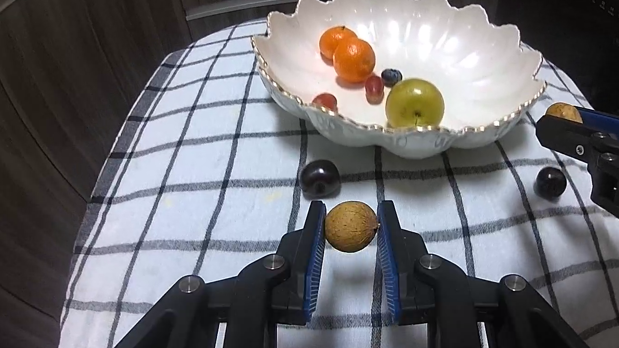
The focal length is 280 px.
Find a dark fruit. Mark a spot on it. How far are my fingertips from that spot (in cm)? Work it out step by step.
Where the fingertips would meet: pixel (350, 211), depth: about 13.1 cm
Dark fruit: pixel (320, 180), depth: about 19.1 cm
Forward = object depth - fingertip depth = 19.1 - 13.1 = 6.0 cm
Right of the fingertips: about -2.1 cm
Down from the fingertips: about -0.5 cm
Distance = sqrt(forward^2 + right^2 + down^2) = sqrt(6.0^2 + (-2.1)^2 + (-0.5)^2) = 6.4 cm
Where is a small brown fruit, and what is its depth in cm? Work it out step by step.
Location: (350, 223)
Edge pixels: (330, 244), (371, 208)
Apparent size = sqrt((371 - 330)^2 + (244 - 208)^2) = 55 px
Actual size: about 2.2 cm
Distance = focal length * actual size / apparent size = 280 * 2.2 / 55 = 11.2 cm
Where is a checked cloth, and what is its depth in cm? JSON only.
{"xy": [198, 190], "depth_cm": 20.0}
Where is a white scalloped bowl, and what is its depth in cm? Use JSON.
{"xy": [477, 62], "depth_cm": 30.0}
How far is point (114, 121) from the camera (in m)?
0.764
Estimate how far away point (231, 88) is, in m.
0.293
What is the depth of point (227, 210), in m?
0.190
